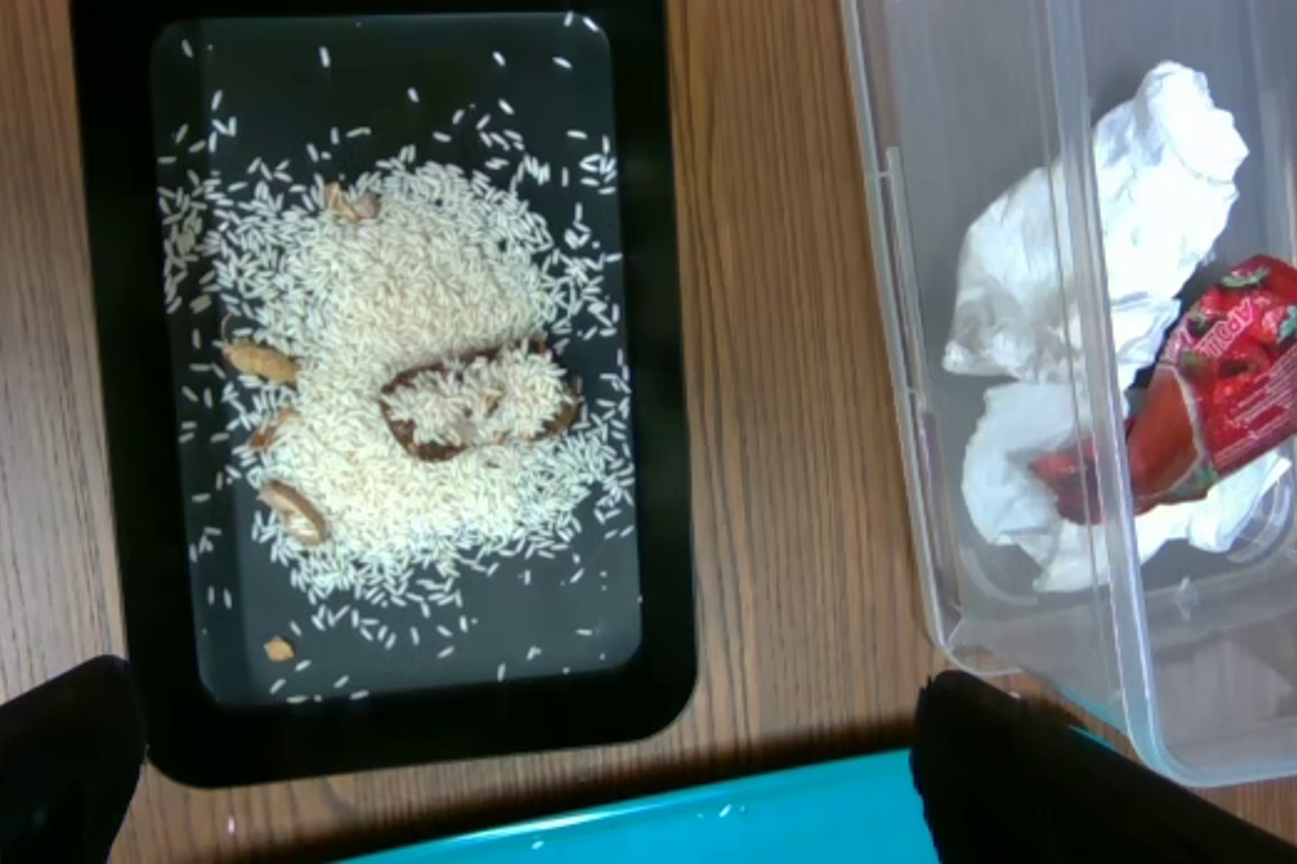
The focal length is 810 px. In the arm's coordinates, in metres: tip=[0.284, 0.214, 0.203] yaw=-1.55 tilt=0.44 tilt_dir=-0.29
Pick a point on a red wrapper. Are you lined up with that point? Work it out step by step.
Red wrapper: pixel (1236, 399)
Spot straight below the gripper: (450, 490)
Error right in the image ≈ 0.292 m
Error up in the image ≈ 0.038 m
Image right, in the arm's axes = (cos(yaw), sin(yaw)) = (cos(-1.55), sin(-1.55)) = (0.021, -1.000)
Image up, in the arm's axes = (-sin(yaw), cos(yaw)) = (1.000, 0.021)
Move = error right · image right + error up · image up = 0.292 · (0.021, -1.000) + 0.038 · (1.000, 0.021) = (0.044, -0.291) m
New position = tip + move = (0.284, 0.214) + (0.044, -0.291) = (0.328, -0.077) m
Distance to move = √(0.044² + (-0.291)²) = 0.294 m
Lined up (within 0.02 m)? 0.294 ≥ 0.02, so no
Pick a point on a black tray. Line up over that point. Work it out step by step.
Black tray: pixel (399, 18)
Spot straight below the gripper: (450, 490)
Error right in the image ≈ -0.020 m
Error up in the image ≈ 0.170 m
Image right, in the arm's axes = (cos(yaw), sin(yaw)) = (cos(-1.55), sin(-1.55)) = (0.021, -1.000)
Image up, in the arm's axes = (-sin(yaw), cos(yaw)) = (1.000, 0.021)
Move = error right · image right + error up · image up = -0.020 · (0.021, -1.000) + 0.170 · (1.000, 0.021) = (0.170, 0.024) m
New position = tip + move = (0.284, 0.214) + (0.170, 0.024) = (0.454, 0.238) m
Distance to move = √(0.170² + 0.024²) = 0.172 m
Lined up already (within 0.02 m)? 0.172 ≥ 0.02, so no
